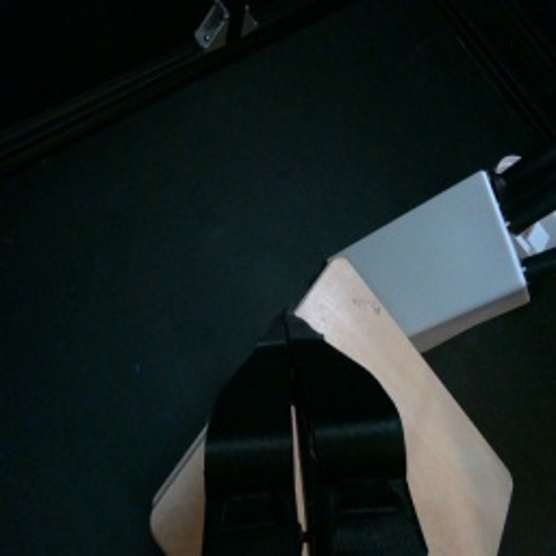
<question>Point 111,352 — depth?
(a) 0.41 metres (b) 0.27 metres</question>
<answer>b</answer>
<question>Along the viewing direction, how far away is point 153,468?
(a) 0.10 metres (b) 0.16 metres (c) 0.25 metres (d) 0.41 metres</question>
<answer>c</answer>
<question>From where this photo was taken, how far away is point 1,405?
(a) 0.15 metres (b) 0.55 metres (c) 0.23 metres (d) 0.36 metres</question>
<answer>c</answer>
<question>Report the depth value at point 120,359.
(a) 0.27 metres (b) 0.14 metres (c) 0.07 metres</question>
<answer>a</answer>
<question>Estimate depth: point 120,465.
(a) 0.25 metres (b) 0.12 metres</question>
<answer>a</answer>
